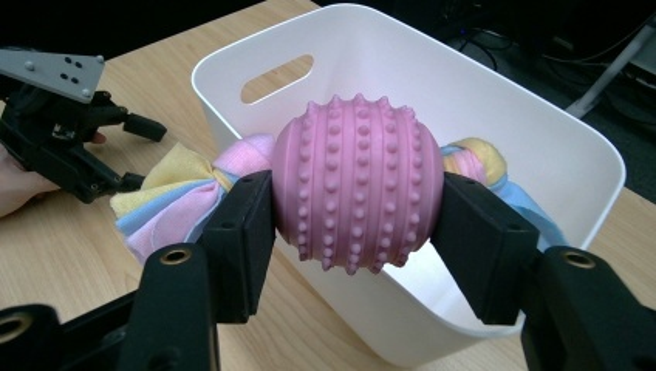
- I need to know which is nearer the camera, the white bin @ [542, 155] or the surface at [30, 206].
- The white bin @ [542, 155].
- What distance separates the ball @ [356, 184] from the camera? (Unit: centimeters)
- 8.8 centimetres.
- Work out how far the surface at [430, 226] is from the camera's viewpoint. (Unit: centimeters)
- 9.6 centimetres.
- camera to the surface at [412, 96] distance pls
(Unit: centimeters)
- 31.8 centimetres.
- Please tell me the depth of the surface at [356, 353] as seen from the camera. (Unit: centimeters)
- 27.0 centimetres.
- Please report the distance between the lens and the surface at [627, 40]. (Unit: centimeters)
- 151.1 centimetres.
